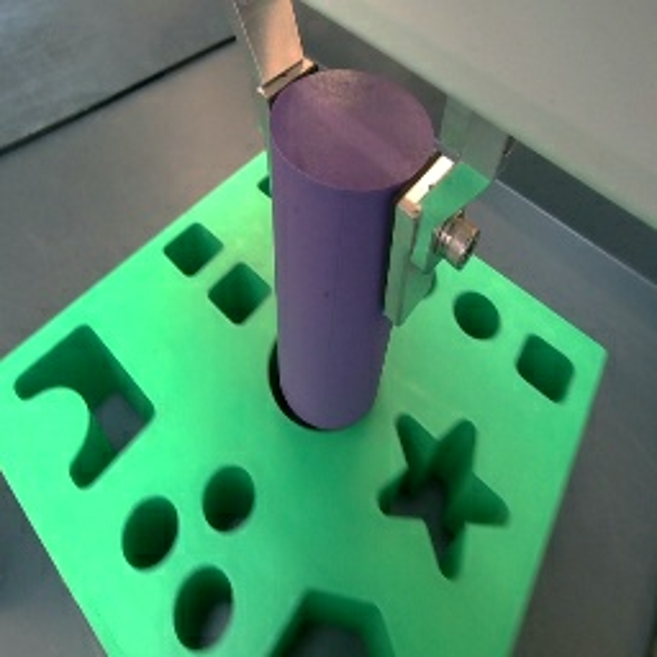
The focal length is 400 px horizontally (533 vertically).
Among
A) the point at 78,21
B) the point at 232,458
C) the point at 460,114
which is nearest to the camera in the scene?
the point at 460,114

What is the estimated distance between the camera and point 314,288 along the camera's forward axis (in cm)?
12.9

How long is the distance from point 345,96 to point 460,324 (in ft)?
0.489

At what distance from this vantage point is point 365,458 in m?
0.177

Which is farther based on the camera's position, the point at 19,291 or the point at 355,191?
the point at 19,291

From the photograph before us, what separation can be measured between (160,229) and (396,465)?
0.766 feet

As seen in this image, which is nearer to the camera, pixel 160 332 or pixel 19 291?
pixel 160 332

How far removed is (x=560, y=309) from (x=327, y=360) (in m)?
0.229

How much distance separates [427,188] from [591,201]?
28.9 cm

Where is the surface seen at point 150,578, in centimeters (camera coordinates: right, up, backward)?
(-6.4, -7.0, -14.8)

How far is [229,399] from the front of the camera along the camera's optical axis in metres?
0.187

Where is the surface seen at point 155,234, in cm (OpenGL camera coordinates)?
(-12.9, 5.4, -30.9)

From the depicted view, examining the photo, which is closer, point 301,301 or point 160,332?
point 301,301

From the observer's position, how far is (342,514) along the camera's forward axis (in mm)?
164

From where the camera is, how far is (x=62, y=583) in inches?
7.64

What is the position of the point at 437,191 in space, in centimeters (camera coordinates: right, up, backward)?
(3.1, 2.7, -10.5)

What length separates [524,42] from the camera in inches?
2.53

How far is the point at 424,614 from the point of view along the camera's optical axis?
0.487 ft

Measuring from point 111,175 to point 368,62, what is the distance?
26.0 centimetres

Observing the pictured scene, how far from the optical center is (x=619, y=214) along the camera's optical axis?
311 millimetres

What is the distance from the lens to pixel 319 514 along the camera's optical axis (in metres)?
0.164

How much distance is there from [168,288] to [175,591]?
117 millimetres

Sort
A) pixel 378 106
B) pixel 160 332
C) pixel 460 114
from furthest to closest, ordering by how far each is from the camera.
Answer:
pixel 160 332 → pixel 378 106 → pixel 460 114
